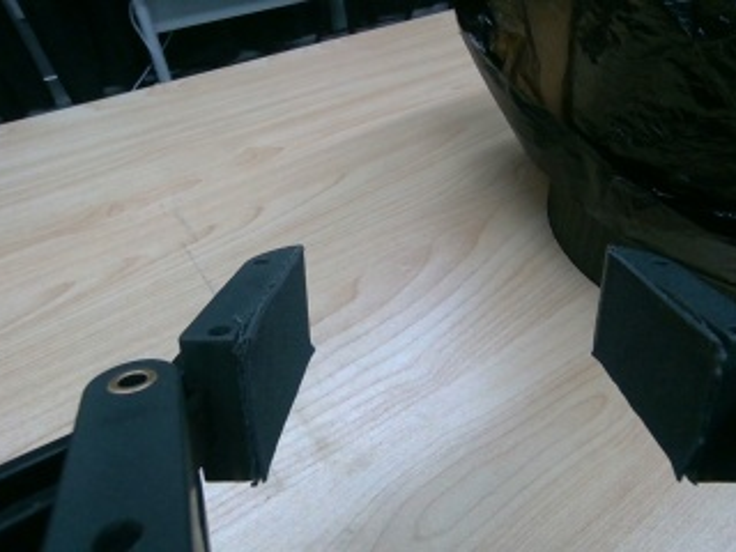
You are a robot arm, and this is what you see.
(1) Depth-wise, the point at <484, 396> or the point at <500, 242>: which comes first?
Solution: the point at <484, 396>
(2) the point at <192, 210> vs the point at <180, 389>, which is further away
Solution: the point at <192, 210>
(3) The point at <77, 42> vs the point at <566, 318>: is the first one farther from the camera?
Solution: yes
(4) Work out how far the point at <49, 249> is from the camera's viewpoint.
Solution: approx. 0.323 meters
(5) For the log: distance between the point at <500, 242> and the point at <49, 249>?
Solution: approx. 0.275 meters
(6) What's the as-the-crow-flies distance from the point at <192, 210> to the point at <180, 389>?
Solution: approx. 0.292 meters
(7) Estimate the distance that separates the point at <77, 42> and the point at <484, 396>.
Solution: approx. 2.156 meters
